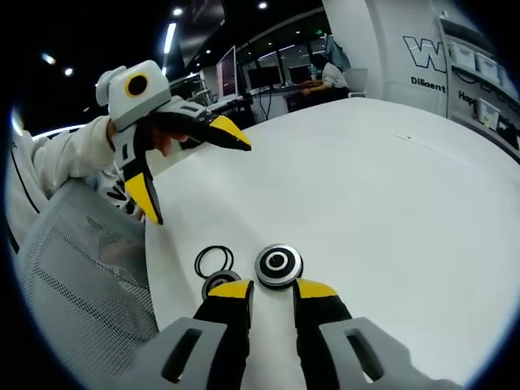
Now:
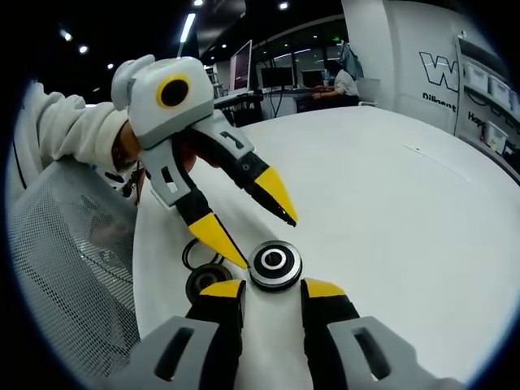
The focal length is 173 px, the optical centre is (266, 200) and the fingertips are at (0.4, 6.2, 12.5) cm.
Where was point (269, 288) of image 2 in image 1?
[275, 287]
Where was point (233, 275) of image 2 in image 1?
[242, 277]
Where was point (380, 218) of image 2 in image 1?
[374, 211]
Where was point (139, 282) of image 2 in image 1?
[156, 290]
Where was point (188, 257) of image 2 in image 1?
[200, 266]
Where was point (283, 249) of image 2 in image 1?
[284, 251]
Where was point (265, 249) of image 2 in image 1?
[269, 253]
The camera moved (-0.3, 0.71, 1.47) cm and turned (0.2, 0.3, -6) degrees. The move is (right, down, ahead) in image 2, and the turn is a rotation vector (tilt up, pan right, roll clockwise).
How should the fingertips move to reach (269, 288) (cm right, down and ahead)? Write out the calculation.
In image 1: (275, 287)
Lens distortion: small
Without the rotation = (275, 287) rotated by (-0.2, -0.3, 6) degrees = (265, 288)
Disparity in x = 265 - 269 = -4 px, too small to triangulate
Depth by eye ≈ 11.8 cm
Right of the camera ≈ 0.2 cm
Down from the camera ≈ 6.7 cm
From the fingertips = (right, down, depth) - fingertips = (0.2, 6.7, 11.8) - (0.4, 6.2, 12.5) = (-0.2, 0.5, -0.7) cm
Between the fingers? yes
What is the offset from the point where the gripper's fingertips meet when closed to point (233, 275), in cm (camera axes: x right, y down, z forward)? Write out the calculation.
In image 1: (242, 277)
Lens distortion: small
Without the rotation = (242, 277) rotated by (-0.2, -0.3, 6) degrees = (233, 275)
Disparity in x = 233 - 233 = 0 px, too small to triangulate
Depth by eye ≈ 13.9 cm
Right of the camera ≈ -2.9 cm
Down from the camera ≈ 6.6 cm
From the fingertips = (right, down, depth) - fingertips = (-2.9, 6.6, 13.9) - (0.4, 6.2, 12.5) = (-3.3, 0.4, 1.4) cm
Between the fingers? maybe
